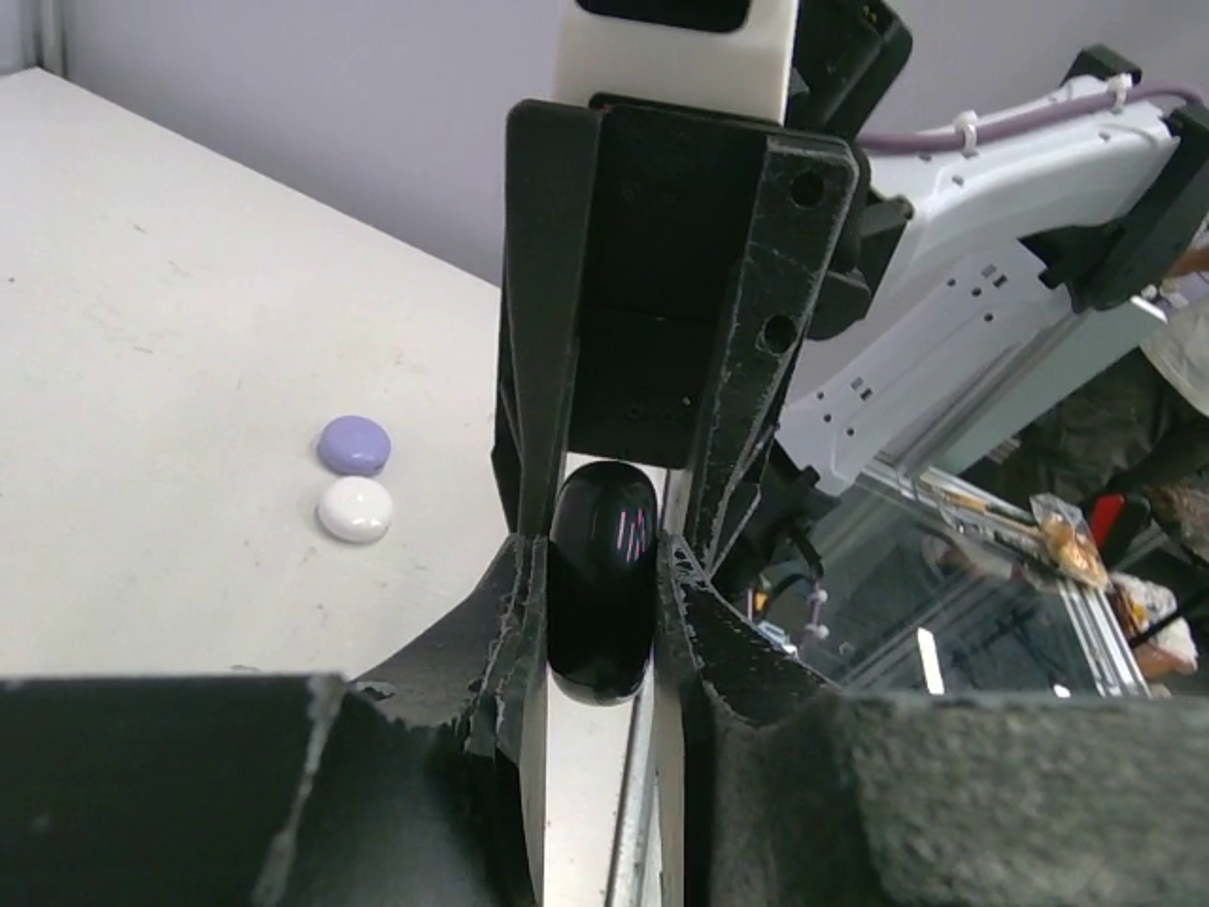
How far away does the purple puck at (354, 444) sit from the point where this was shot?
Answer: approx. 53 cm
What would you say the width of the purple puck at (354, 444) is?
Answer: approx. 5 cm
